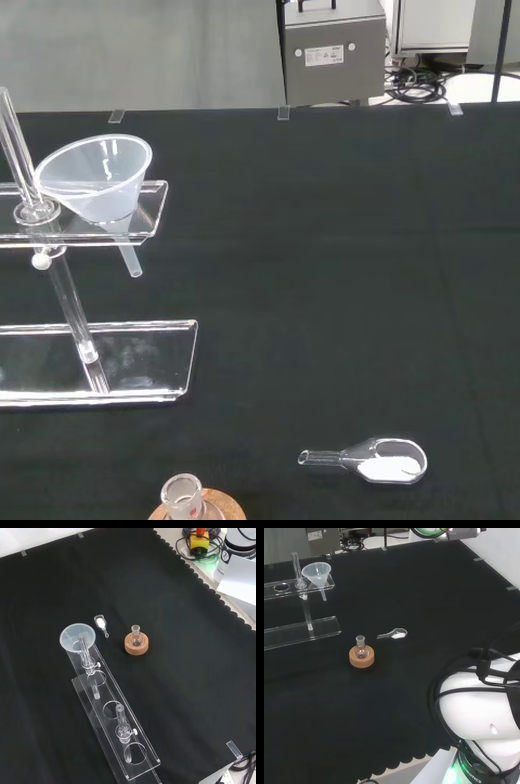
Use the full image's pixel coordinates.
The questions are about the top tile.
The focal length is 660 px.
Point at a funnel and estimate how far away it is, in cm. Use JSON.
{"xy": [95, 178], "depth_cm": 52.7}
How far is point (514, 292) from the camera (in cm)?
72.5
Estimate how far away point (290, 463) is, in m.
0.562
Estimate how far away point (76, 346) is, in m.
0.625
